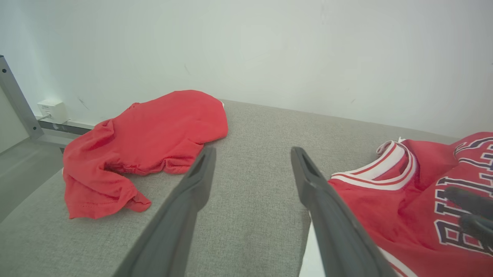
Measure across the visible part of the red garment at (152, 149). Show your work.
Physical span ~ 26.7 cm
Edges: (65, 199), (223, 109)
Span in pixels = sqrt((223 - 65)**2 + (199 - 109)**2) = 182 px
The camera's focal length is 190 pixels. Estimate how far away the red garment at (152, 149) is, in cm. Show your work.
Depth = focal length * physical span / span in pixels = 190 * 26.7 / 182 = 27.9 cm
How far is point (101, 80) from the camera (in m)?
0.67
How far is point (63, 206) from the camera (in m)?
0.20
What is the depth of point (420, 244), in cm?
19.2
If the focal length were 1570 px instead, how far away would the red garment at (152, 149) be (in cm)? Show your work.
Depth = focal length * physical span / span in pixels = 1570 * 26.7 / 182 = 230.3 cm
